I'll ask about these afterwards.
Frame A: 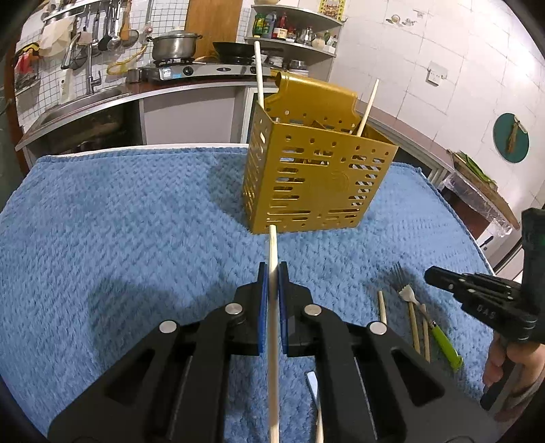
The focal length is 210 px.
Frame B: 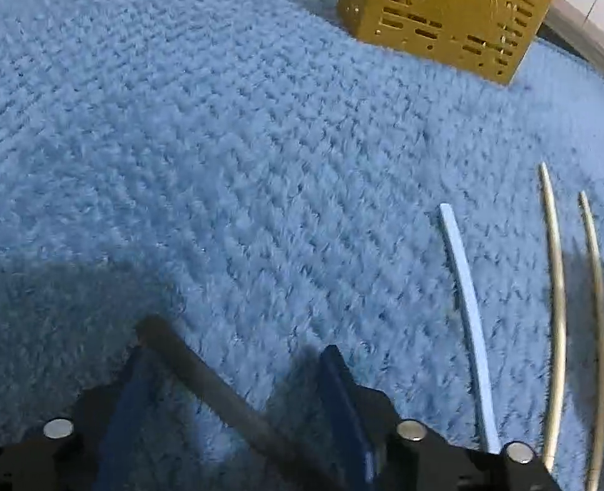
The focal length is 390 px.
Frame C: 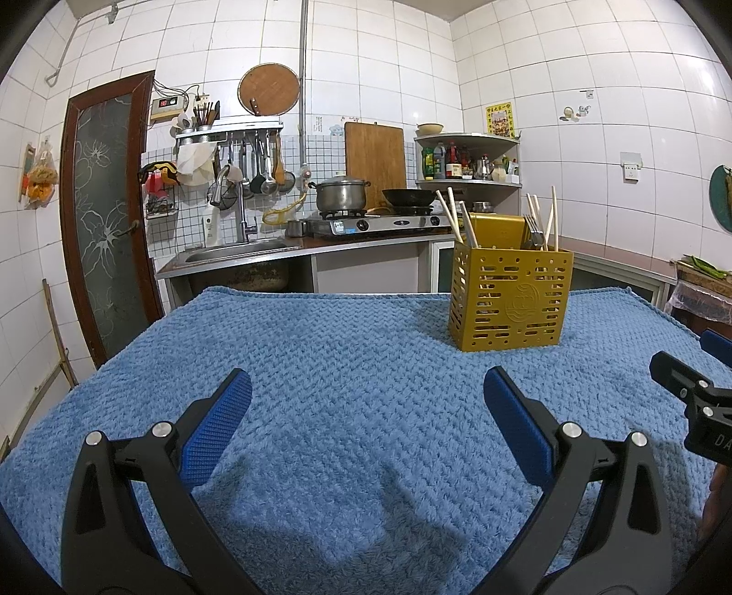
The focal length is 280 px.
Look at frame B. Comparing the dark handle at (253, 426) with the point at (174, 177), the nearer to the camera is the dark handle at (253, 426).
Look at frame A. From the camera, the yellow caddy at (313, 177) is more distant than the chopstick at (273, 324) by 0.10 m.
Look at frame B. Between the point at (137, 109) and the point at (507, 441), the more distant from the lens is the point at (137, 109).
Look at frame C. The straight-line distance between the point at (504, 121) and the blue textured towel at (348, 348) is 2.08 m.
